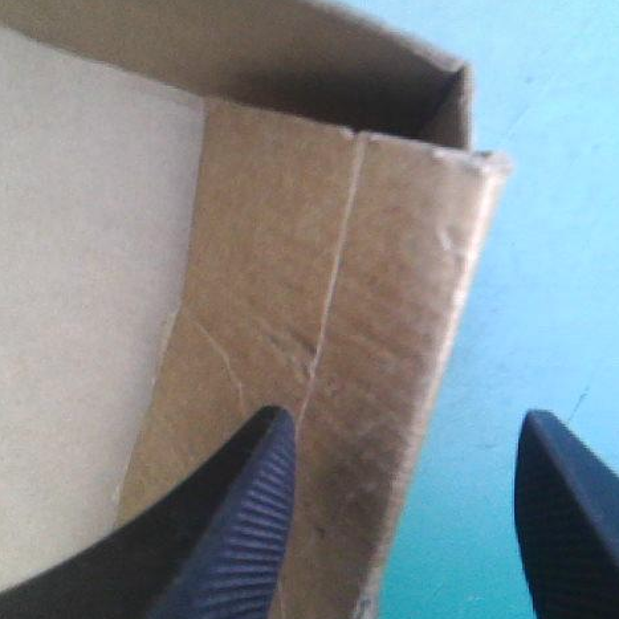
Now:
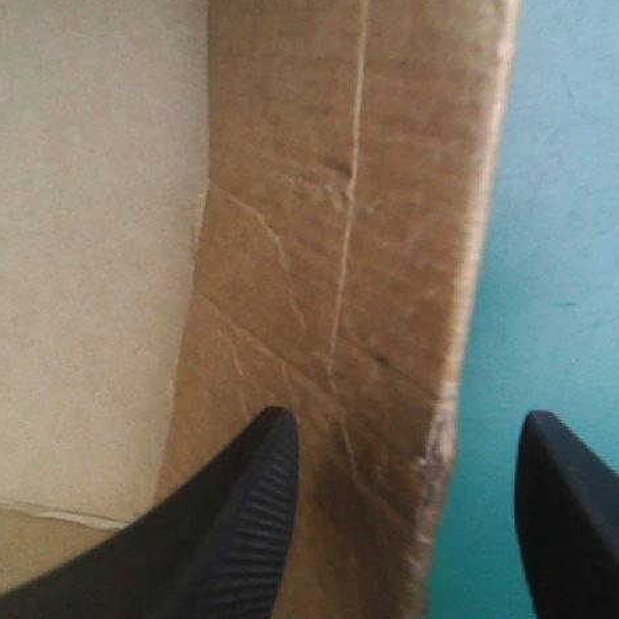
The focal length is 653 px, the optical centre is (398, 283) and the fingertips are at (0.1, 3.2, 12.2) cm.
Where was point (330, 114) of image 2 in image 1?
[303, 294]
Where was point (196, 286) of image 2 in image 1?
[155, 400]
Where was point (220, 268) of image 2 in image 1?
[180, 391]
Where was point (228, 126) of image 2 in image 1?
[207, 262]
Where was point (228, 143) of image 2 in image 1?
[205, 278]
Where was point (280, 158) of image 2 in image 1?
[252, 313]
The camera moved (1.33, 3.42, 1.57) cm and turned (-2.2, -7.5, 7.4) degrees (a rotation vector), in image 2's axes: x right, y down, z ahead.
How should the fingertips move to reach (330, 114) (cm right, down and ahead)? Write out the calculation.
Same point in image 1: (303, 294)
Lens distortion: small
Corrected for the turn = (303, 294) rotated by (2.2, 7.5, -7.4) degrees = (389, 276)
Parallax in y = 276 - 114 = 162 px
Pixels from centre = 276 - 283 = -7 px
Depth = (focal length × move down - pixels from centre × move ahead) / parallax = (653 × 3.42 - (-7) × 1.57) / 162 = (2233.26 - (-10.99)) / 162 = 2244.25 / 162 = 13.9 cm
Right of the camera = (x - centre x) × depth / focal length = (330 - 398) × 13.9 / 653 = -1.4 cm
Down from the camera = (y - centre y) × depth / focal length = (114 - 283) × 13.9 / 653 = -3.6 cm
From the fingertips = (right, down, depth) - fingertips = (-1.4, -3.6, 13.9) - (0.1, 3.2, 12.2) = (-1.5, -6.8, 1.7) cm
If I closed now, would that point be between the fingertips? no
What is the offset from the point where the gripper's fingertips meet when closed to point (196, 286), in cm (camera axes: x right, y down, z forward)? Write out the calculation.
Same point in image 1: (155, 400)
Lens distortion: small
Corrected for the turn = (155, 400) rotated by (2.2, 7.5, -7.4) degrees = (264, 394)
Parallax in y = 394 - 286 = 108 px
Pixels from centre = 394 - 283 = 111 px
Depth = (focal length × move down - pixels from centre × move ahead) / parallax = (653 × 3.42 - 111 × 1.57) / 108 = (2233.26 - 174.27) / 108 = 2058.99 / 108 = 19.1 cm
Right of the camera = (x - centre x) × depth / focal length = (196 - 398) × 19.1 / 653 = -5.9 cm
Down from the camera = (y - centre y) × depth / focal length = (286 - 283) × 19.1 / 653 = 0.1 cm
From the fingertips = (right, down, depth) - fingertips = (-5.9, 0.1, 19.1) - (0.1, 3.2, 12.2) = (-6.0, -3.1, 6.9) cm
If I closed now, would that point be between the fingertips? no
